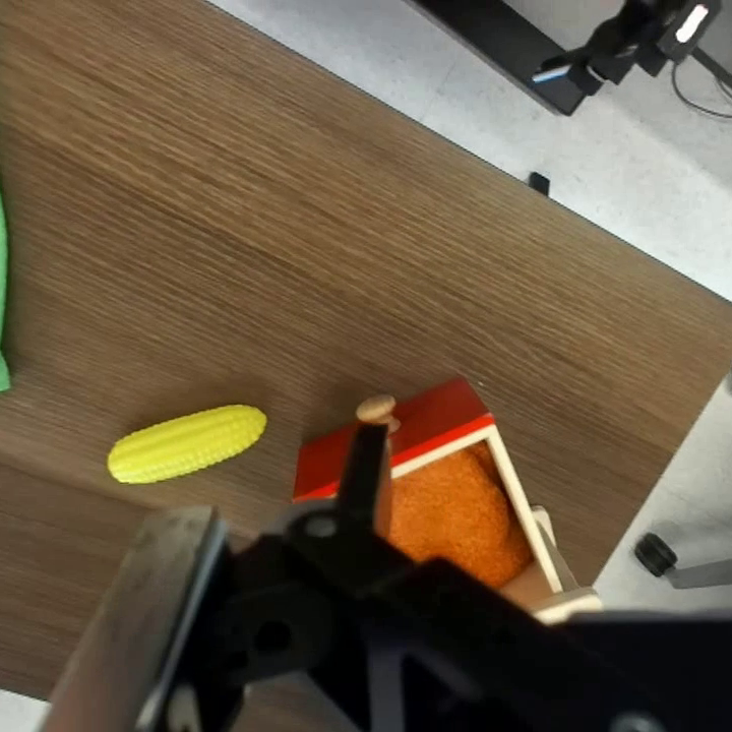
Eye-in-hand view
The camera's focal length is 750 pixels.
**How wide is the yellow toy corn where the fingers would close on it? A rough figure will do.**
Roughly 33 mm.

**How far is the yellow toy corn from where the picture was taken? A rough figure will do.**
Roughly 438 mm.

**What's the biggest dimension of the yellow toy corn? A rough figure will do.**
Roughly 94 mm.

